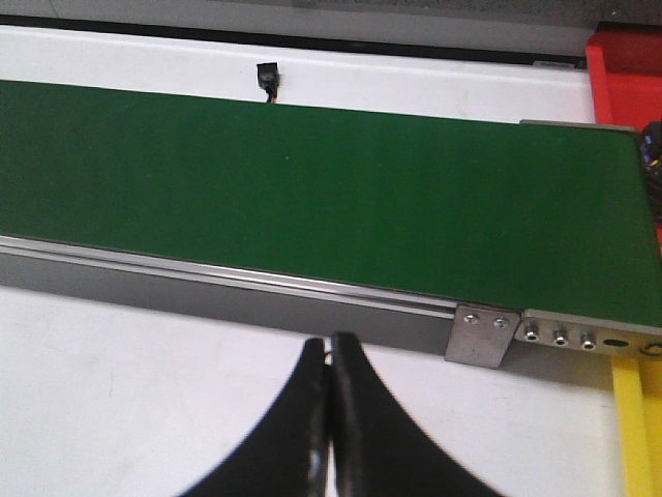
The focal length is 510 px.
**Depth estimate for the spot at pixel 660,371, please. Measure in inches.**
around 12.4 in

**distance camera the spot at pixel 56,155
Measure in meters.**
around 0.370 m

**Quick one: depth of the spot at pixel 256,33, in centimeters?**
around 56.4 cm

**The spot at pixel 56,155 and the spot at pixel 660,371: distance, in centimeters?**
around 42.7 cm

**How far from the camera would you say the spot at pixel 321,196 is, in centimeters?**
around 32.9 cm

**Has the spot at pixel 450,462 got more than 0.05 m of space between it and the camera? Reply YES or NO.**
YES

